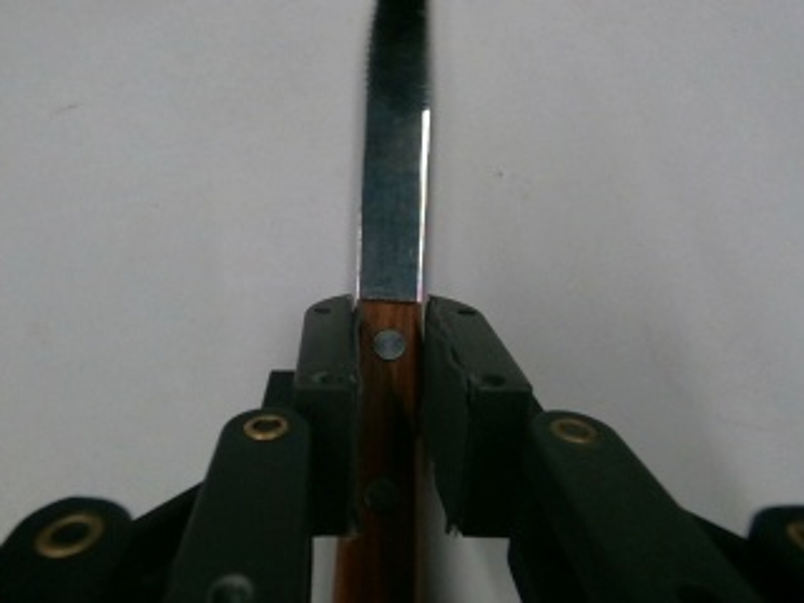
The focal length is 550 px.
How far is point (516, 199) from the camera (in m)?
0.125
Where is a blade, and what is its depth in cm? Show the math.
Position in the image: (398, 106)
Edge pixels: (364, 148), (427, 151)
Apparent size = √((427 − 364)² + (151 − 148)²) = 63 px
True size ≈ 1.2 cm
Distance = focal length × true size ÷ apparent size = 550 × 1.2 ÷ 63 = 10.5 cm
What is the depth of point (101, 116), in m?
0.135
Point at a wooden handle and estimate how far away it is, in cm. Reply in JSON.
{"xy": [375, 579], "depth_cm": 7.8}
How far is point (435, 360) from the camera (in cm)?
8.2
